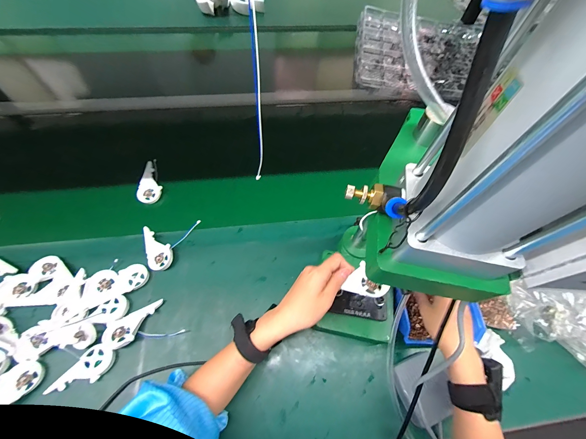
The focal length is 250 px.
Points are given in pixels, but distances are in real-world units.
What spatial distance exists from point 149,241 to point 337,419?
0.443 m

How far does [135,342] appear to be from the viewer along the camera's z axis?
1.354ft

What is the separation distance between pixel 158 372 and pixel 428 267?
43.0 centimetres

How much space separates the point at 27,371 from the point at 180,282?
247 millimetres

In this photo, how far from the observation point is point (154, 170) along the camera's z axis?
0.576 meters

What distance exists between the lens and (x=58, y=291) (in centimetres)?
44.2

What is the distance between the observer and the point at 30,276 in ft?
1.478

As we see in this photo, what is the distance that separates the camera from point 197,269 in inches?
18.83

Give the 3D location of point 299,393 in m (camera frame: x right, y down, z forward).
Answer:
(0.010, 0.272, 0.388)

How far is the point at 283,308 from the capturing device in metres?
0.314

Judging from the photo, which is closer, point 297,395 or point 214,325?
point 297,395

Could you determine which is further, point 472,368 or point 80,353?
point 80,353

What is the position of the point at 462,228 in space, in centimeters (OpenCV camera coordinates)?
(9.9, 0.5, 14.5)

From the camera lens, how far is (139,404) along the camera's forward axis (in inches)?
11.13

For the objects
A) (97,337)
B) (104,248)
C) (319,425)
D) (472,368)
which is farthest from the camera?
(104,248)

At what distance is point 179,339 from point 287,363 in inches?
7.19

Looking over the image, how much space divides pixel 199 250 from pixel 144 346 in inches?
7.11

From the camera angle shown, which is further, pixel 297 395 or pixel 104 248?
pixel 104 248

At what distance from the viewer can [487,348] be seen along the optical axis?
1.342 ft

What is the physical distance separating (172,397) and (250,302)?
0.188 meters

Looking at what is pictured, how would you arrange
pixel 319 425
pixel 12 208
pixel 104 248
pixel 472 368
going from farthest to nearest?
pixel 12 208 > pixel 104 248 > pixel 319 425 > pixel 472 368

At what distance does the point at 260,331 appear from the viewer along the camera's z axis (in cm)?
31.2

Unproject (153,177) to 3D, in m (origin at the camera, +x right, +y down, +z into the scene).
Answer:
(-0.317, -0.097, 0.568)
